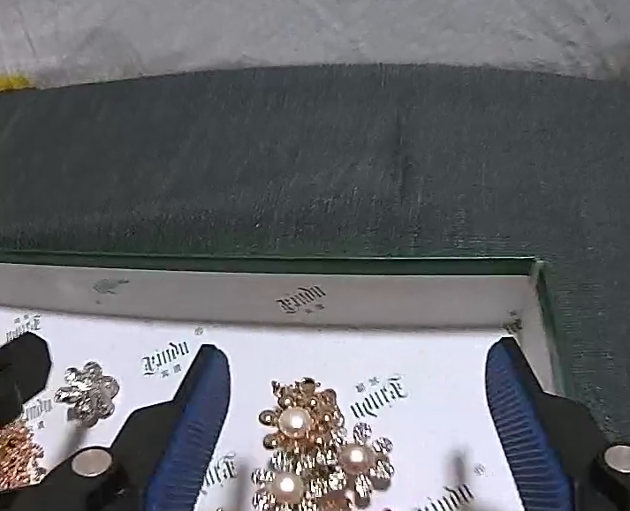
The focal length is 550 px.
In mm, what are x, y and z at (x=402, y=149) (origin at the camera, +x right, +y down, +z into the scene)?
(44, -54, 270)

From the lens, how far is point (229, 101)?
32.2cm

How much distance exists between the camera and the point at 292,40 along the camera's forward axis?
13.56 inches

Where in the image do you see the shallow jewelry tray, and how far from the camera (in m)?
(210,266), 0.178 m

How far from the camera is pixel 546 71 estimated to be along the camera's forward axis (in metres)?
0.31

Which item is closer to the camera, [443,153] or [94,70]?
[443,153]

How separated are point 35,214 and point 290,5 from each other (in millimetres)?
208

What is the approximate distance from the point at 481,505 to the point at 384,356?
0.06 meters

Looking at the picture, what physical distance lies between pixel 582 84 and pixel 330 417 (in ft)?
0.84

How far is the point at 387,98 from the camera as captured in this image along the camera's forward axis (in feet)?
0.99

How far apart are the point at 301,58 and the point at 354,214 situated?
158mm

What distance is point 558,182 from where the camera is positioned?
23.7 cm

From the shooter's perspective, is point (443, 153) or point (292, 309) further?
point (443, 153)

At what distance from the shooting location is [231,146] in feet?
0.96

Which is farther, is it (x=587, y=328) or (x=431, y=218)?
(x=431, y=218)

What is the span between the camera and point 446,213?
0.24 metres

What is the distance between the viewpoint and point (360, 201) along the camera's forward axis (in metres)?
0.25

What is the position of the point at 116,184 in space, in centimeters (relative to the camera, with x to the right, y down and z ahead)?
(-11.0, -3.8, 28.4)
